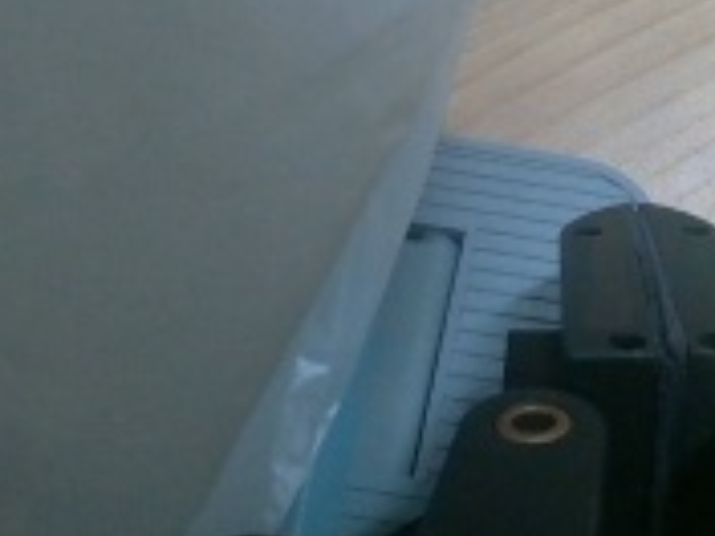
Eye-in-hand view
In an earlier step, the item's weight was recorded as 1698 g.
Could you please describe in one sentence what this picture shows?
A black robot gripper is next to a blue-grey object with parallel lines on a light wooden surface, with a large grey item with a shiny, translucent edge covering the left side.
How far from the camera would you say the surface at (428, 107) is, in mm?
Roughly 163 millimeters
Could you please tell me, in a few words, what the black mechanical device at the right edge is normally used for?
Gripping and holding objects
I'm checking: the spot at pixel (493, 298) further than 200 millimeters from the camera? (Y/N)
N
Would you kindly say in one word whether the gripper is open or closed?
Closed
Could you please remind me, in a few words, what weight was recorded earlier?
1698 g
